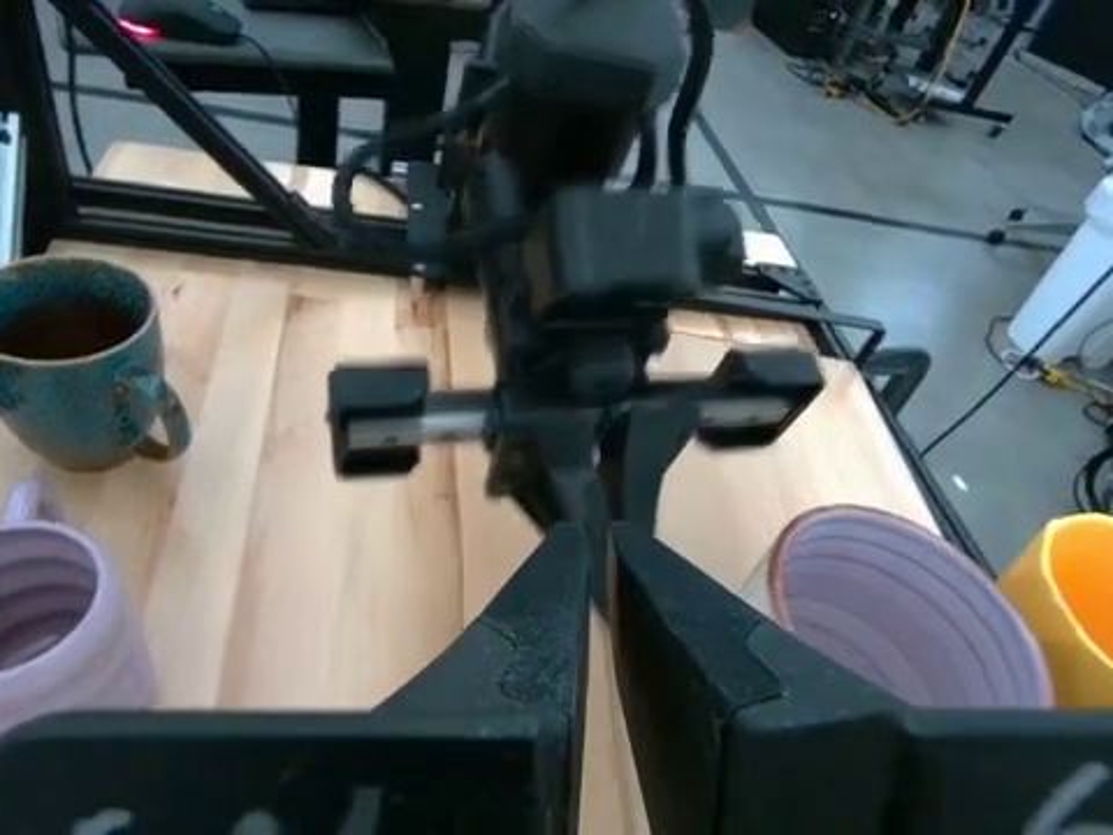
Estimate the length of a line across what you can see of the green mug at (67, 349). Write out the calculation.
Actual size ~ 12.9 cm
Edges: (42, 259), (100, 467)
Size in pixels = sqrt((100 - 42)**2 + (467 - 259)**2) = 216 px
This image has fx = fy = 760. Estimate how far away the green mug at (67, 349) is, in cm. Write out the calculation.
Distance = focal length * actual size / size in pixels = 760 * 12.9 / 216 = 45.4 cm
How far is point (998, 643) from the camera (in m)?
0.234
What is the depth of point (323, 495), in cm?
51.1
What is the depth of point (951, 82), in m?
4.058
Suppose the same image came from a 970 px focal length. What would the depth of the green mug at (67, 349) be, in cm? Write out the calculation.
Distance = focal length * actual size / size in pixels = 970 * 12.9 / 216 = 57.9 cm
